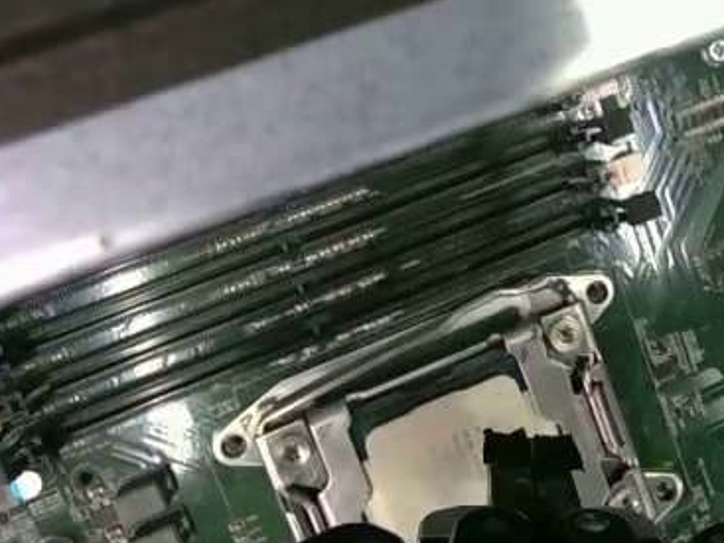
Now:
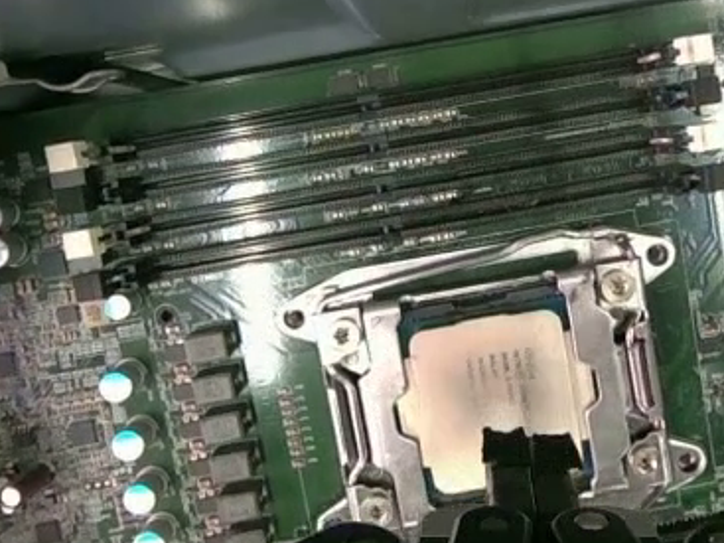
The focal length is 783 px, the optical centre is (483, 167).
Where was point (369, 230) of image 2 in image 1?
[298, 333]
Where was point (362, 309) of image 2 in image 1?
[306, 418]
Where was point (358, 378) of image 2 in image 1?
[316, 493]
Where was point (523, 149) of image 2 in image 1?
[443, 214]
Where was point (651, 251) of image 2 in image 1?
[591, 290]
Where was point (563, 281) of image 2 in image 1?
[510, 341]
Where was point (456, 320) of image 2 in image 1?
[409, 408]
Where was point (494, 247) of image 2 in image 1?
[433, 322]
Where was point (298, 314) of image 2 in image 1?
[237, 440]
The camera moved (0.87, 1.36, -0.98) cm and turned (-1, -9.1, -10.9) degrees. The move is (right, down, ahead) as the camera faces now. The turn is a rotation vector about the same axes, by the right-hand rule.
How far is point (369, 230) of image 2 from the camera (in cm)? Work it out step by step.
Match in image 1: (298, 333)
Lens distortion: small
Without the rotation = (298, 333) rotated by (1, 9.1, 10.9) degrees = (400, 289)
Parallax in y = 289 - 230 = 59 px
Pixels from centre = 289 - 167 = 122 px
Depth = (focal length · move down - pixels from centre · move ahead) / parallax = (783 · 1.36 - 122 · (-0.98)) / 59 = (1064.88 - (-119.56)) / 59 = 1184.44 / 59 = 20.1 cm
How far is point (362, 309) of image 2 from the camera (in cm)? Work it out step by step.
Match in image 1: (306, 418)
Lens distortion: small
Without the rotation = (306, 418) rotated by (1, 9.1, 10.9) degrees = (392, 371)
Parallax in y = 371 - 309 = 62 px
Pixels from centre = 371 - 167 = 204 px
Depth = (focal length · move down - pixels from centre · move ahead) / parallax = (783 · 1.36 - 204 · (-0.98)) / 62 = (1064.88 - (-199.92)) / 62 = 1264.8 / 62 = 20.4 cm
